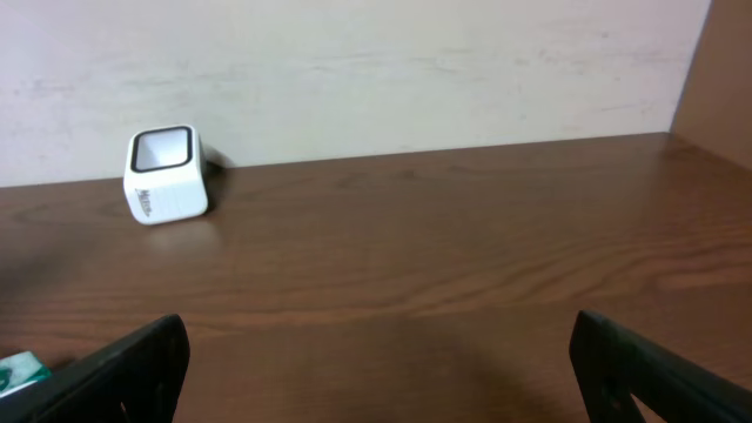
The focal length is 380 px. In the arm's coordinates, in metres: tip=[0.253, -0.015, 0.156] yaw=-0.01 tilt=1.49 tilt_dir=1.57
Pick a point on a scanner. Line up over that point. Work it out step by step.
Scanner: pixel (168, 175)
Spot straight below the gripper: below the picture
Error right in the picture: about -0.251 m
Error up in the picture: about 0.340 m
Picture right, in the arm's axes = (cos(yaw), sin(yaw)) = (cos(-0.01), sin(-0.01)) = (1.000, -0.010)
Picture up, in the arm's axes = (-sin(yaw), cos(yaw)) = (0.010, 1.000)
Move = error right * picture right + error up * picture up = -0.251 * (1.000, -0.010) + 0.340 * (0.010, 1.000) = (-0.248, 0.343) m
Target = tip + move = (0.253, -0.015) + (-0.248, 0.343) = (0.005, 0.328) m
Distance to move = sqrt((-0.248)^2 + 0.343^2) = 0.423 m
Lined up before moving (within 0.02 m)? 0.423 >= 0.02, so no
